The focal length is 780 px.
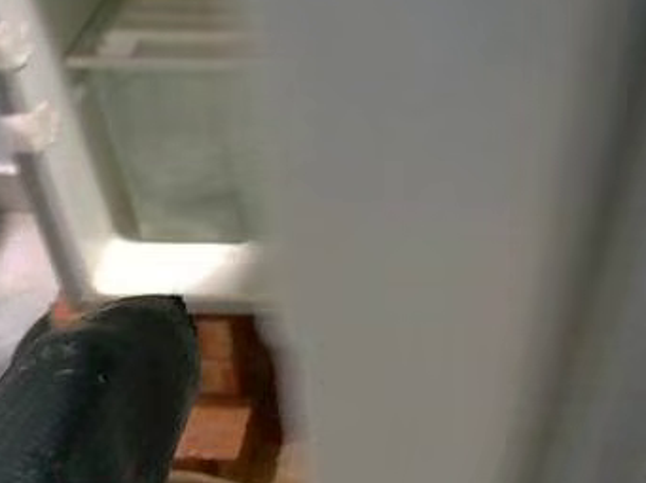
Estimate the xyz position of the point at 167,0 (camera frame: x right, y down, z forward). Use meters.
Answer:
(-0.153, -0.238, 0.802)

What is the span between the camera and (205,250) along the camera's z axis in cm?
87.2

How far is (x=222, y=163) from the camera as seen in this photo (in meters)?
0.827

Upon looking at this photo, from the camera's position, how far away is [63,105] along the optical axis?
2.426ft

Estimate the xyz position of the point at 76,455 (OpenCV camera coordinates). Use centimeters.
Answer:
(-2.1, 1.8, 6.6)

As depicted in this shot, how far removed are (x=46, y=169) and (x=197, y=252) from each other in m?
0.196

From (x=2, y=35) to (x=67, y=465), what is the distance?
0.651 m

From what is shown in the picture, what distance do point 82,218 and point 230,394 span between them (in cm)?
27.3

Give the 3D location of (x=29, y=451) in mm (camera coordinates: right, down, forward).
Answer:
(-24, 17, 63)

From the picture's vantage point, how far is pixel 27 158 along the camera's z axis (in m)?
0.715

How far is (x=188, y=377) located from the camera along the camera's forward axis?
100mm

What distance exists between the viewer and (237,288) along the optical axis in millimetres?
832

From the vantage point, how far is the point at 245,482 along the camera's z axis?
34.80 inches

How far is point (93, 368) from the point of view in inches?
2.93

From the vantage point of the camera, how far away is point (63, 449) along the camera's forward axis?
2.54 inches
